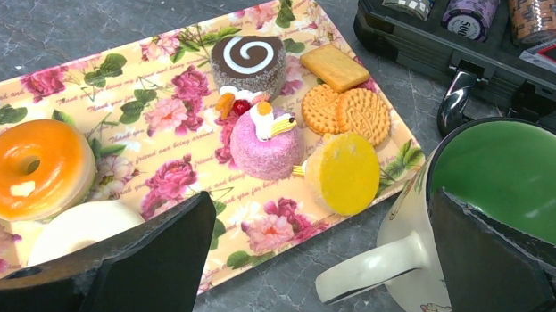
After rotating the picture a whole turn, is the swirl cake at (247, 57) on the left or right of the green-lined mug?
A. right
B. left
B
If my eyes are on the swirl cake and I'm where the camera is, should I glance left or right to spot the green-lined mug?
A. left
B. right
B
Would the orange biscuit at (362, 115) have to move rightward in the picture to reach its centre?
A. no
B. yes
A
